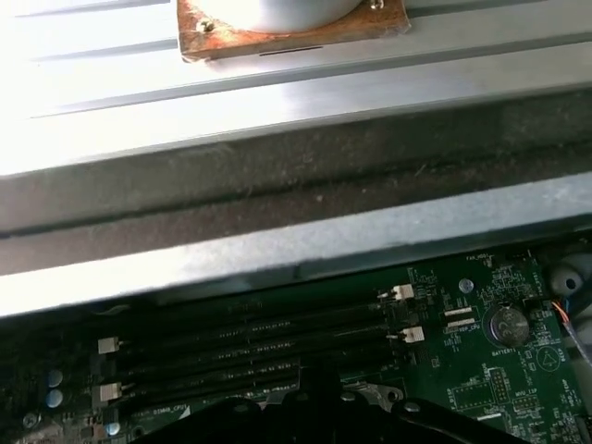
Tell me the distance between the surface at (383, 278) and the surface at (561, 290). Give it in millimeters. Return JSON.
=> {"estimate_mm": 108}
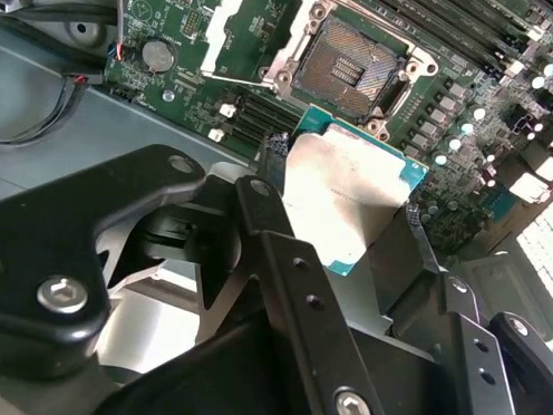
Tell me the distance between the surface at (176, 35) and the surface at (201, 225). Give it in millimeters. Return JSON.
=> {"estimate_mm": 221}
